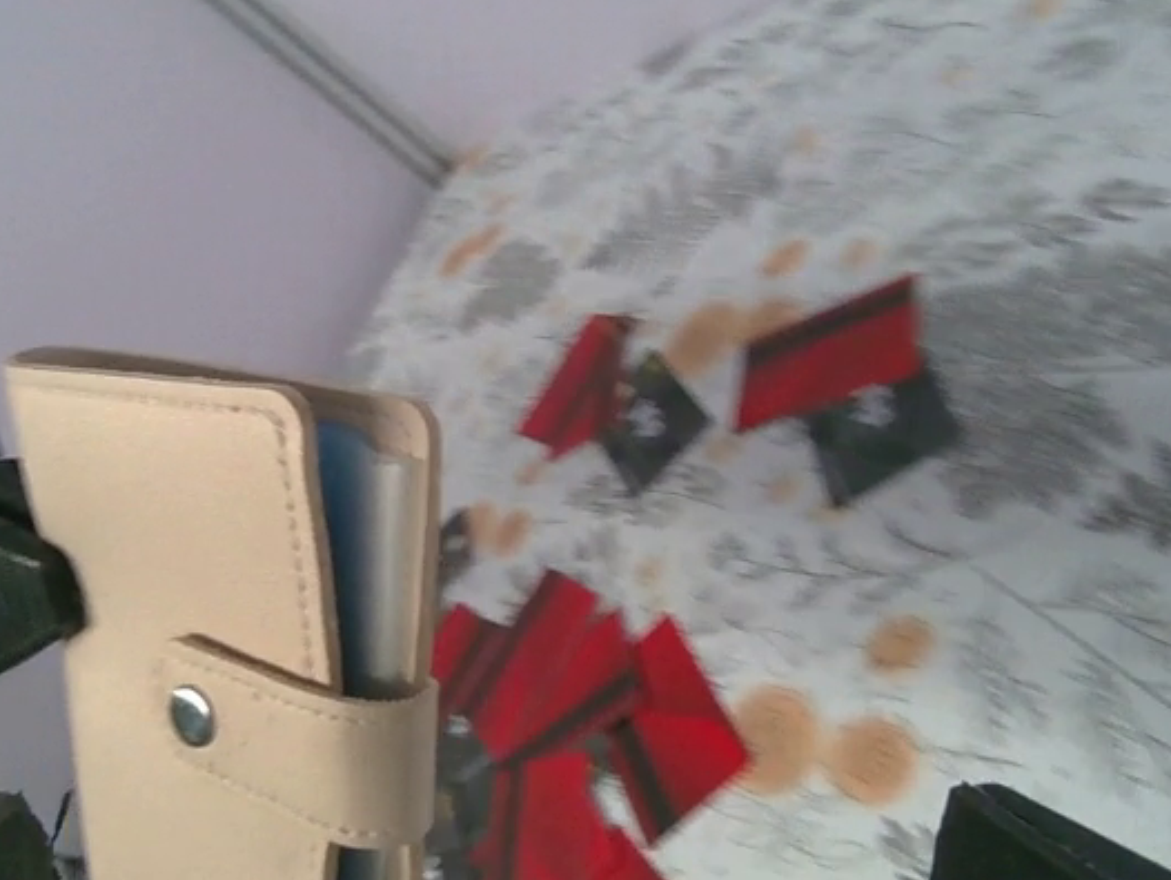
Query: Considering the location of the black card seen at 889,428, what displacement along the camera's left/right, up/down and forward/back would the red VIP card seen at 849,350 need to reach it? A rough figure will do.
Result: Right by 0 cm; down by 4 cm; back by 4 cm
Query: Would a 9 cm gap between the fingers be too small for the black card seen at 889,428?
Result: No
